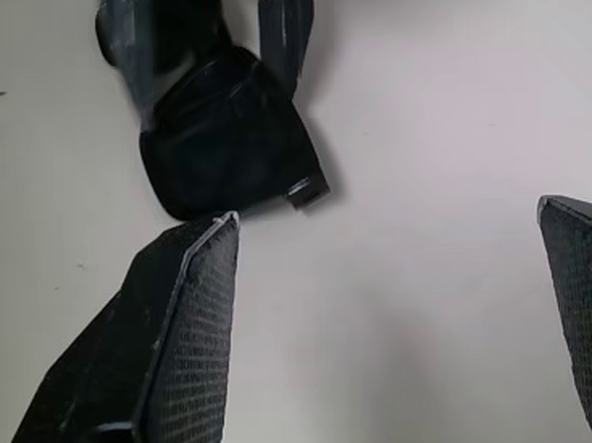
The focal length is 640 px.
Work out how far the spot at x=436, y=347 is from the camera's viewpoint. 18.7 centimeters
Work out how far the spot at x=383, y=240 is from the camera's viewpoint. 21.3 centimeters
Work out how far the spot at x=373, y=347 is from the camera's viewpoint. 18.9 centimeters
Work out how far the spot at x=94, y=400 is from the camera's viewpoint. 6.3 centimeters
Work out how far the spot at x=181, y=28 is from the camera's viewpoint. 22.9 centimeters
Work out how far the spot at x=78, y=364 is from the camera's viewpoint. 6.7 centimeters
